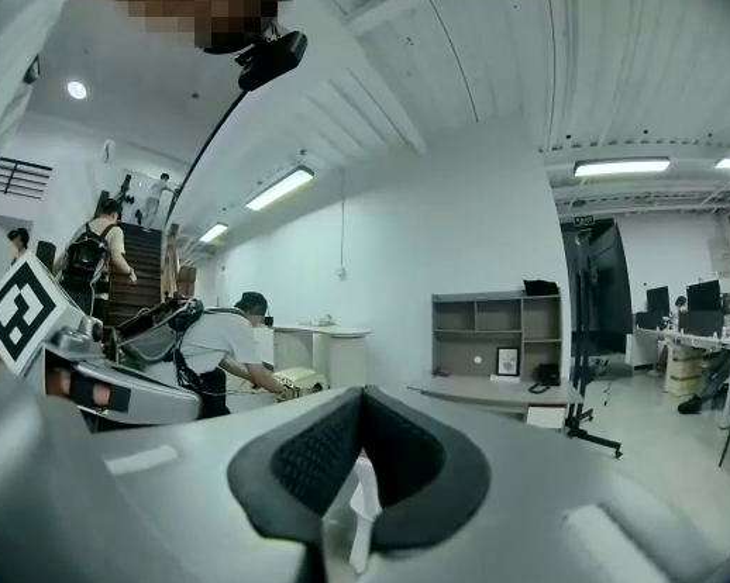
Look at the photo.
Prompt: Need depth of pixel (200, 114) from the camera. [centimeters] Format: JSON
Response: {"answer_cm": 173}

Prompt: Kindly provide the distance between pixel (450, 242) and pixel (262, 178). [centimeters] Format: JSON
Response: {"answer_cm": 249}

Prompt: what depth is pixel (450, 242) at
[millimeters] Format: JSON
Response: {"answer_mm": 1599}

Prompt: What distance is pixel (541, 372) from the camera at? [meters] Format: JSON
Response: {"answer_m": 1.09}

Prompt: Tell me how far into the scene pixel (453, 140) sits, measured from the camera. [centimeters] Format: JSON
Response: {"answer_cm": 161}

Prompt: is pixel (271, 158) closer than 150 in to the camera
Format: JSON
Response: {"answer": true}

